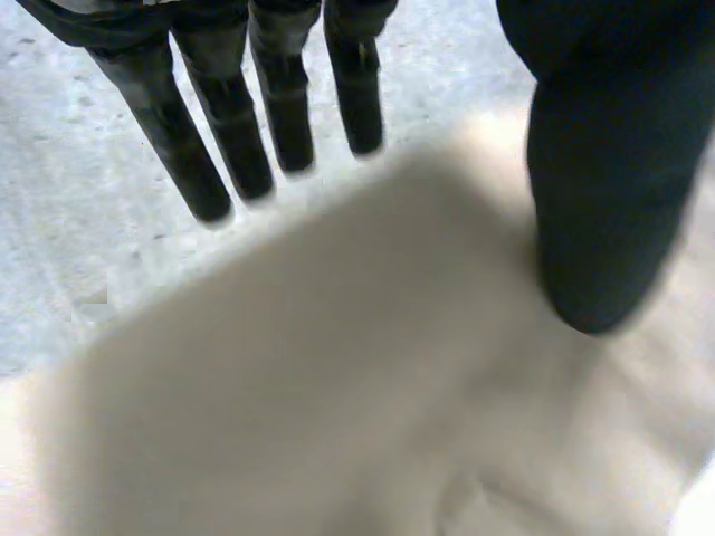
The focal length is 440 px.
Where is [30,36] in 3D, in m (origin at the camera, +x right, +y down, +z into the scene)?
(-0.383, -0.275, 0.509)

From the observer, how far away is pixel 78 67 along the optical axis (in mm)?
538

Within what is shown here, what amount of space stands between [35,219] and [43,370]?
0.184 meters

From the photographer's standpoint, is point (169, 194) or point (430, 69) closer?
point (169, 194)

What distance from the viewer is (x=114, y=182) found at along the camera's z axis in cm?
56.8

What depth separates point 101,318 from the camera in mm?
567

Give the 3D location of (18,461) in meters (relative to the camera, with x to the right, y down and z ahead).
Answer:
(-0.335, 0.188, 0.429)

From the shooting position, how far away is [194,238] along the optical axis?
634mm

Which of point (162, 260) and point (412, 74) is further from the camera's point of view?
point (412, 74)

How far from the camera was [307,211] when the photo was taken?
744mm

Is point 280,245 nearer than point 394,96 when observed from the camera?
Yes

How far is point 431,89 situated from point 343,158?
0.279 meters

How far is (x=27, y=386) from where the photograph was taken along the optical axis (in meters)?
0.519

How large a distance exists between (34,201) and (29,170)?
0.037 meters

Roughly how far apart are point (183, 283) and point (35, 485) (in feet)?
0.994

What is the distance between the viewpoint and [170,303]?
617mm

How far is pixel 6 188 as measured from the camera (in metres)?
0.502
